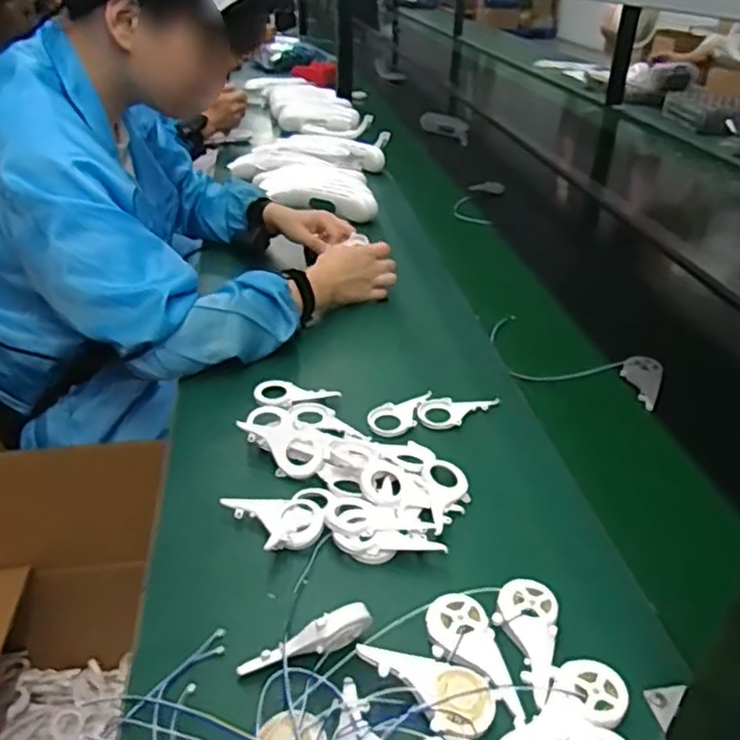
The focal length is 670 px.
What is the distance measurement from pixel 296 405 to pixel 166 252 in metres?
0.24

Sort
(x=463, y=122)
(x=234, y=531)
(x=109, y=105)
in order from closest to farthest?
(x=234, y=531)
(x=109, y=105)
(x=463, y=122)

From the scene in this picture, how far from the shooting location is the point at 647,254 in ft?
5.70

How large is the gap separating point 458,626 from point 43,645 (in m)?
0.79

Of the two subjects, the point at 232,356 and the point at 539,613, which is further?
the point at 232,356

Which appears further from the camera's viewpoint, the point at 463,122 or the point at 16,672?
the point at 463,122

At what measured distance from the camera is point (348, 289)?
91.7 centimetres

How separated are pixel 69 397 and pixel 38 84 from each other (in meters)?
0.42

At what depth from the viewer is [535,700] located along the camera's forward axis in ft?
1.47

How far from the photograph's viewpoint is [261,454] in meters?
0.66

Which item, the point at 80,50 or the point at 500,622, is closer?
the point at 500,622

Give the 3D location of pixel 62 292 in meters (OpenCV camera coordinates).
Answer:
(-0.350, -0.088, 0.760)

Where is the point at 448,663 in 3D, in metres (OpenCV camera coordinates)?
(0.054, 0.201, 0.457)

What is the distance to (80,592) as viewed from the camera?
3.325 ft

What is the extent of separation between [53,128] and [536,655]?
27.45 inches

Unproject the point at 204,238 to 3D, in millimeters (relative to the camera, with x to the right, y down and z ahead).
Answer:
(-289, -230, 1167)

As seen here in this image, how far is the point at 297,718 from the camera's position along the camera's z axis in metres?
0.41

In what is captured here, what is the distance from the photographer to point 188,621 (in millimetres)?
494

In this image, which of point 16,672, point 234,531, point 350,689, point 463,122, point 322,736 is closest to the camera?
point 322,736

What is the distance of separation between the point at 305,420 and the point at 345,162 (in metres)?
0.92

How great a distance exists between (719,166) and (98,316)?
1.73 meters

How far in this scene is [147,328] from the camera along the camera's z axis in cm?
74.3

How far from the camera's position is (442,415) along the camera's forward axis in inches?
28.56
